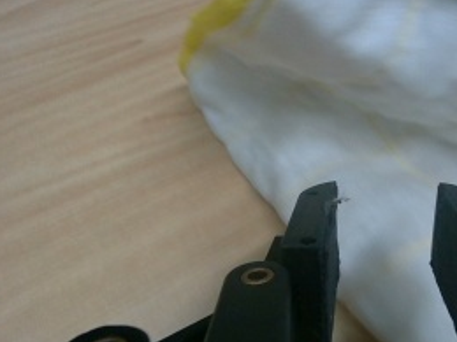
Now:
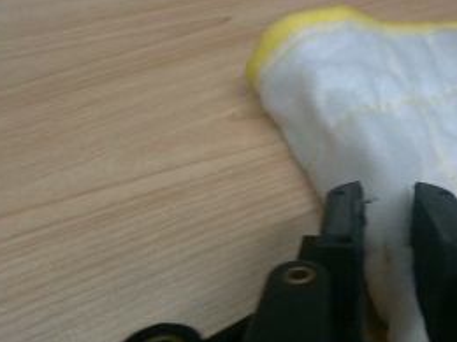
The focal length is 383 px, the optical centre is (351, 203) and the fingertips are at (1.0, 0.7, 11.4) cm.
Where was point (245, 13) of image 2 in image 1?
[156, 33]
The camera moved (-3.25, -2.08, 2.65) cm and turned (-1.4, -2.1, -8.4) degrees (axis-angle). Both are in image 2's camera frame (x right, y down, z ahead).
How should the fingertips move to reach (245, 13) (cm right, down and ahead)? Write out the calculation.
In image 1: (156, 33)
Lens distortion: small
Corrected for the turn = (156, 33) rotated by (1.4, 2.1, 8.4) degrees = (198, -1)
Parallax in x = 198 - 245 = -47 px
Pixels from centre = 198 - 351 = -153 px
Depth = (focal length · move right - pixels from centre · move ahead) / parallax = (383 · (-3.25) - (-153) · 2.65) / (-47) = (-1244.75 - (-405.45)) / (-47) = -839.3 / (-47) = 17.9 cm
Right of the camera ≈ -5.0 cm
Down from the camera ≈ -9.1 cm
From the fingertips = (right, down, depth) - fingertips = (-5.0, -9.1, 17.9) - (1.0, 0.7, 11.4) = (-6.0, -9.8, 6.5) cm
If I closed now, would that point be between the fingertips? no
